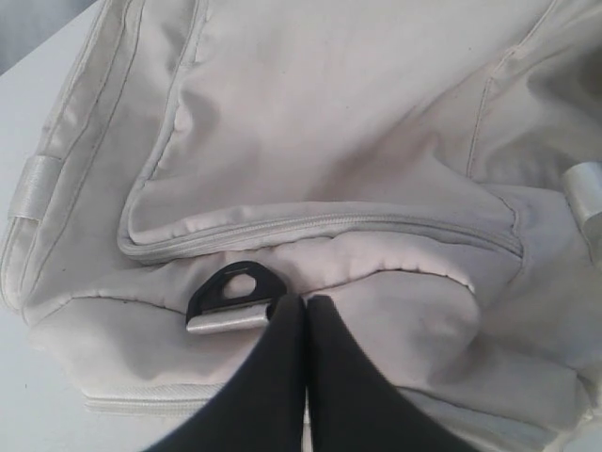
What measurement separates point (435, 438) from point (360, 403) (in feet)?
0.041

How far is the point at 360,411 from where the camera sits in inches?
2.72

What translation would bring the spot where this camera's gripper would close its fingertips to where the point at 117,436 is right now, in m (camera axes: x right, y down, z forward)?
(-0.135, 0.137, 0.223)

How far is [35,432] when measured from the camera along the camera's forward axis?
13.94 inches

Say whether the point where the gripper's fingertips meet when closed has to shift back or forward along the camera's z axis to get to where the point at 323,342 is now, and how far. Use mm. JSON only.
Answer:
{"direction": "back", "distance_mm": 29}

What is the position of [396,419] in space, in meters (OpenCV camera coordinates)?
(0.014, 0.031, 0.067)

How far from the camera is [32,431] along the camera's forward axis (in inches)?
13.95

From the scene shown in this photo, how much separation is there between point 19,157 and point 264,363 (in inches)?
20.52

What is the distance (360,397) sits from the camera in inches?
2.87

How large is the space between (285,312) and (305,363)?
13mm

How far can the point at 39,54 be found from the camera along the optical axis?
1.947ft

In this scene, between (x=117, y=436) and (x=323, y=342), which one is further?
(x=117, y=436)

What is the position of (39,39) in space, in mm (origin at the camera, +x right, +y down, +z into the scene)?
(-372, -238, 669)

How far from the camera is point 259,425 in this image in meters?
0.065

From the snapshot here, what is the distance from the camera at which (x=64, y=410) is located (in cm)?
35.9

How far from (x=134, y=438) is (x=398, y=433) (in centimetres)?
33.8

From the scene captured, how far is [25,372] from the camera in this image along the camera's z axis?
0.379m

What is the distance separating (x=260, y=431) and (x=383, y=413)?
0.060ft

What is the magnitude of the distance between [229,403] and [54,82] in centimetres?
59.1

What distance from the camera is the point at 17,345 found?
0.392 metres

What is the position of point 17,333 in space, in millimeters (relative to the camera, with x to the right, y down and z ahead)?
(-240, 109, 399)
